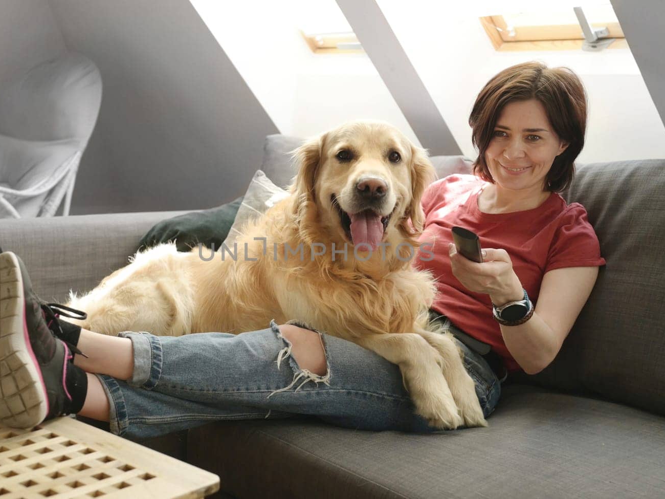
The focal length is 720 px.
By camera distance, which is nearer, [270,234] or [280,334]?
[280,334]

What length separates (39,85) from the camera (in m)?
3.92

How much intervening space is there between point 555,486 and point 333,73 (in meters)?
2.41

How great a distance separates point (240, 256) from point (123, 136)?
2930 mm

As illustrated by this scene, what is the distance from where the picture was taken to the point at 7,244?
237 centimetres

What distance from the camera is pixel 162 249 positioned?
6.81 feet

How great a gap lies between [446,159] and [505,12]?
655mm

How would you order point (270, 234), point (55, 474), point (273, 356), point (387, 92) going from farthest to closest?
point (387, 92), point (270, 234), point (273, 356), point (55, 474)

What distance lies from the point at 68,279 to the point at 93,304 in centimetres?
69

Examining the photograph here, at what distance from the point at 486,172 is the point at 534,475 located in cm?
91

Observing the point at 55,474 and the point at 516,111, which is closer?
the point at 55,474

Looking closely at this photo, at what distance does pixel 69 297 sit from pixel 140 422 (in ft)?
3.73

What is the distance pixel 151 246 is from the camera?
99.2 inches

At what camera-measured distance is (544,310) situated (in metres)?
1.62

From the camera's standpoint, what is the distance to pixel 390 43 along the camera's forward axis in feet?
8.65

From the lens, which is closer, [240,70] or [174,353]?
[174,353]

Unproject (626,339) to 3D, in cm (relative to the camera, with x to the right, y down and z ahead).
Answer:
(67, 20, 166)

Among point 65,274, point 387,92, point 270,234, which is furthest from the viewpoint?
point 387,92

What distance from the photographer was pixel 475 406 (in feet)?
5.16

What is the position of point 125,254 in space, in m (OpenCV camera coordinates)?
(-0.75, 0.02, 2.58)

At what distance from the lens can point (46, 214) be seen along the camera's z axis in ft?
11.6

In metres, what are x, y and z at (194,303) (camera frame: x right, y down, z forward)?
(-0.36, 0.14, 1.90)

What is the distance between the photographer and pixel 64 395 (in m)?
1.27
